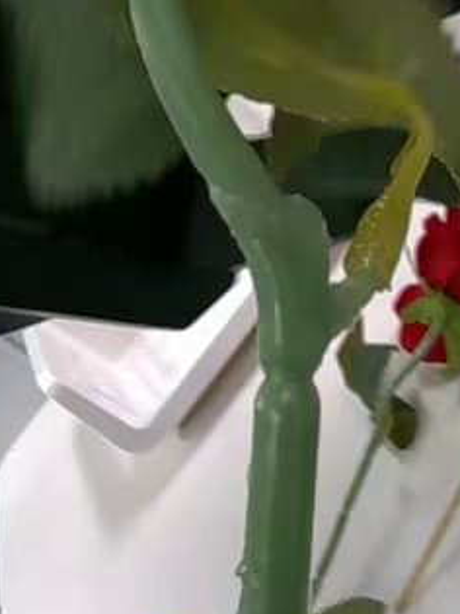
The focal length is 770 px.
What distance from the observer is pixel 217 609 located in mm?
460

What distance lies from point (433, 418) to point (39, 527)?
0.474m

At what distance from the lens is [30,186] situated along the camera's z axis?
6.63 inches

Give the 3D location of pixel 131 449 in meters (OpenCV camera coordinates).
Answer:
(-0.077, 0.110, 0.603)

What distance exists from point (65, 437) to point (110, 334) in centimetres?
13.1

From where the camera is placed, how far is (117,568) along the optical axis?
0.583 metres

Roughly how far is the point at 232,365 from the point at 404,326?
23.2 centimetres

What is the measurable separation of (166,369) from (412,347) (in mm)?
344

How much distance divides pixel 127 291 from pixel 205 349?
42.4 cm

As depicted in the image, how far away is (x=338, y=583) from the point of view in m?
0.395

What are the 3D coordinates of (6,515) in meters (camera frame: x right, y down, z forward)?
(-0.245, 0.228, 0.850)

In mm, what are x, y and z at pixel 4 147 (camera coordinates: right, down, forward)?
(-49, -35, 165)

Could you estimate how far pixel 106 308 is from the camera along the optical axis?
7.26 inches

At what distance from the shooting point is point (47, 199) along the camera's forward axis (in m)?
0.170

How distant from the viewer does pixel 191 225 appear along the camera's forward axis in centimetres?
19.6

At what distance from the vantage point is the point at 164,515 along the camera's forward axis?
0.578 meters

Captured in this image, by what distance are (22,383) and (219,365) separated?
1875 mm

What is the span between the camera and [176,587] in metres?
0.507
